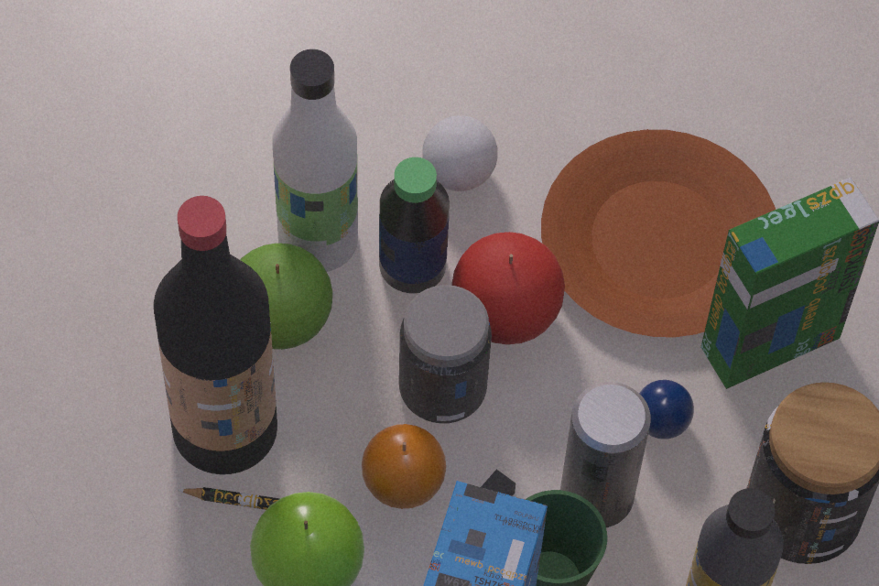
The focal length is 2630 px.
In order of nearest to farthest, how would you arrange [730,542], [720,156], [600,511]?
[730,542], [600,511], [720,156]

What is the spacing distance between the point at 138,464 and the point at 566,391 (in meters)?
0.314

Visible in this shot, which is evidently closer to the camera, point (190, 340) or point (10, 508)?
point (190, 340)

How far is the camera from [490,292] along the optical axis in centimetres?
187.9

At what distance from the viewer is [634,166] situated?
2.003 m

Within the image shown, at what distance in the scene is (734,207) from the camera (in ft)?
6.521

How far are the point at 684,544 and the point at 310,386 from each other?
0.963ft

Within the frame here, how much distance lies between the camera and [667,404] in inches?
73.63

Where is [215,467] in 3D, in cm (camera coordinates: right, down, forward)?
(-15.9, 12.4, 187.2)

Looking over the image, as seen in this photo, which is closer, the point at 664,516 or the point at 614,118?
the point at 664,516

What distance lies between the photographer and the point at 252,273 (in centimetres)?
173.0

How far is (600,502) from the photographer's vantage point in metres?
1.824

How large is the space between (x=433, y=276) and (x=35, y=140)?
0.329 m

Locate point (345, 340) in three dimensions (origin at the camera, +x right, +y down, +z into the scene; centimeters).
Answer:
(-6.9, 3.5, 193.6)

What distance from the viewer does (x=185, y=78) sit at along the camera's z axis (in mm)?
2043

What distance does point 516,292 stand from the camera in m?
1.878

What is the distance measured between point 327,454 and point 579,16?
428mm
